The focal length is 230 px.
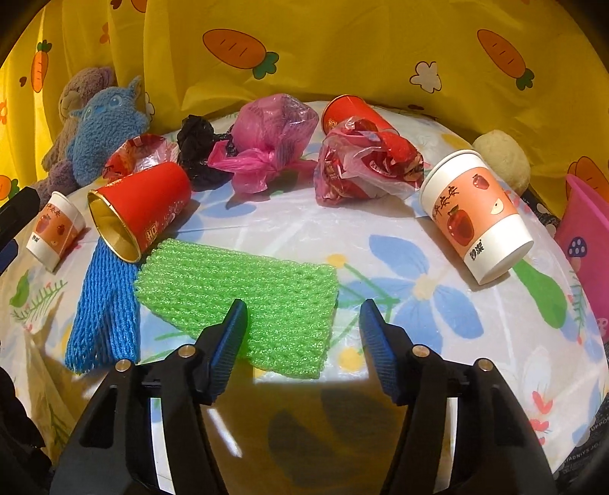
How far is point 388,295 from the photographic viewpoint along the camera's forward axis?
5.47 inches

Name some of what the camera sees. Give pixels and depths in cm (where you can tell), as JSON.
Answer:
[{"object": "pink bag", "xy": [267, 133], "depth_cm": 18.4}, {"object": "pink bin", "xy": [586, 236]}, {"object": "green foam net", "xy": [244, 293]}, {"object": "blue net", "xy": [103, 308]}, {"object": "black bag", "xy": [198, 148], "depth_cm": 20.3}, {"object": "round floral table", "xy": [381, 236], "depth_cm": 17.5}]

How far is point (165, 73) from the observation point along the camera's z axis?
27.2 cm

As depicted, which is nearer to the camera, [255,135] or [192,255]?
[192,255]

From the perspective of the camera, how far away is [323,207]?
202 millimetres

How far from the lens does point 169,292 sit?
13.5 cm

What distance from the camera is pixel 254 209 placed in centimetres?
20.6

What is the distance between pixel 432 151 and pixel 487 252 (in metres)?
0.214

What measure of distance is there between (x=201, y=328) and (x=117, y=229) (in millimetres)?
140

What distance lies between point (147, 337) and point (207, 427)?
71 mm

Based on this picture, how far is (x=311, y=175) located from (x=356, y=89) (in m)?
0.258

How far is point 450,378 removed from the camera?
6.1 cm

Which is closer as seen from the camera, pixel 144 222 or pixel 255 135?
pixel 144 222

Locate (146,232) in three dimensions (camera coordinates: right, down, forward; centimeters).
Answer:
(-11.9, -1.3, 15.0)

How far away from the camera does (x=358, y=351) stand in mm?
116

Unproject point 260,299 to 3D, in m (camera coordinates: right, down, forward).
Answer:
(-0.025, 0.029, 0.134)

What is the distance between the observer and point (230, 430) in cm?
8.8

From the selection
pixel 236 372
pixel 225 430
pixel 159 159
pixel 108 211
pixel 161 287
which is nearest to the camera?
pixel 225 430
